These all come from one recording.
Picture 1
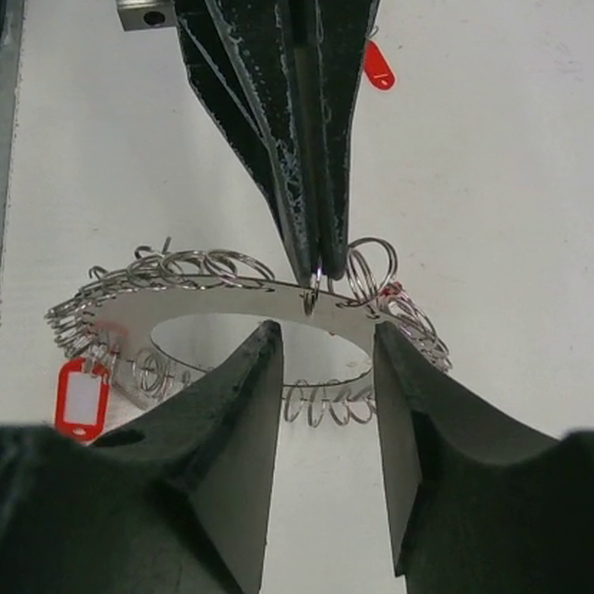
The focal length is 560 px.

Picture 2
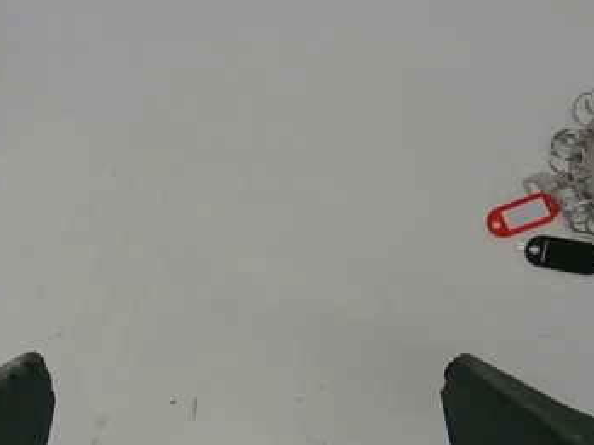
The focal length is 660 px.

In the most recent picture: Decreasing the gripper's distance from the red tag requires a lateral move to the right.
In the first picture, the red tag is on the left.
